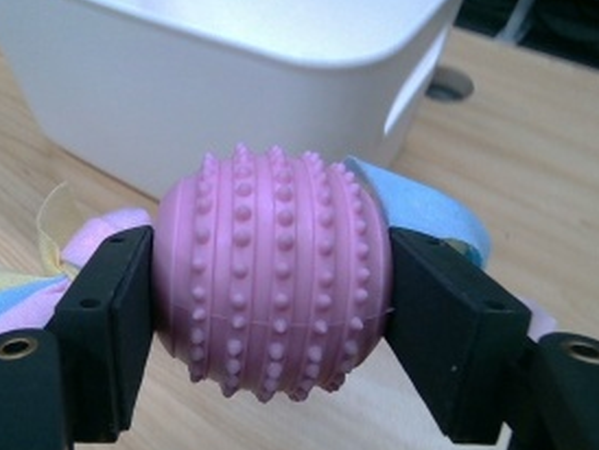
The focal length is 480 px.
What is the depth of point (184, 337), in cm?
9.5
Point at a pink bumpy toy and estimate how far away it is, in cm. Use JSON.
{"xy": [274, 263], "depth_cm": 8.8}
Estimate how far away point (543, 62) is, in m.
0.41
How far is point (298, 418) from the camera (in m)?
0.24
